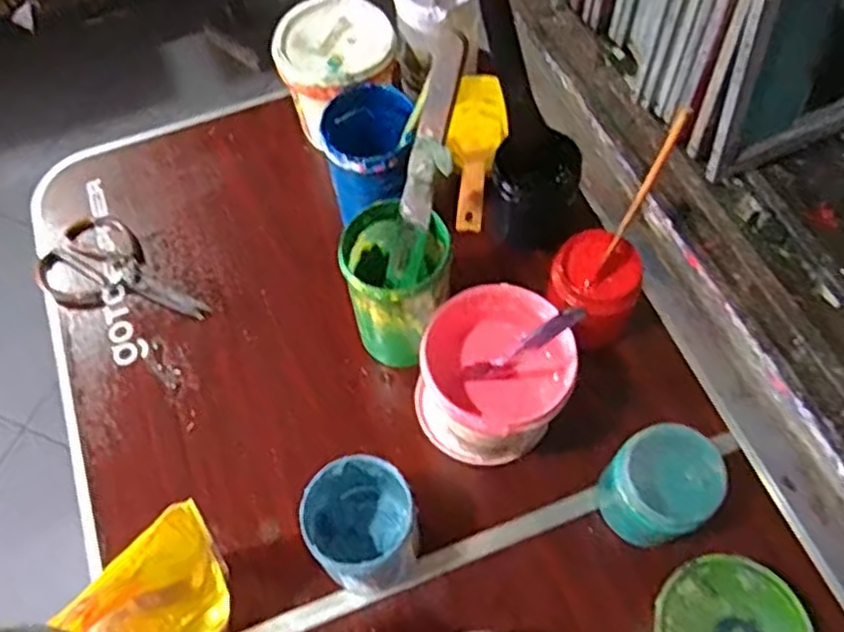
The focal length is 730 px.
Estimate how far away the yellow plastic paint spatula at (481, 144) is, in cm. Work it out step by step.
Endpoints: (494, 75), (456, 229)
Physical size ≈ 16.6 cm
Size in the image = √((494 - 456)² + (229 - 75)²) = 159 px
Distance from the camera = focal length · physical size / size in the image = 730 · 16.6 / 159 = 76.2 cm
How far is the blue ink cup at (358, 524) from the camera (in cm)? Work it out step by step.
Endpoints: (358, 454), (358, 594)
Physical size ≈ 11.8 cm
Size in the image = 594 - 454 = 140 px
Distance from the camera = focal length · physical size / size in the image = 730 · 11.8 / 140 = 61.5 cm
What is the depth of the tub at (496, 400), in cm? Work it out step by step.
Endpoints: (495, 283), (495, 465)
Physical size ≈ 16.4 cm
Size in the image = 465 - 283 = 182 px
Distance from the camera = focal length · physical size / size in the image = 730 · 16.4 / 182 = 65.8 cm
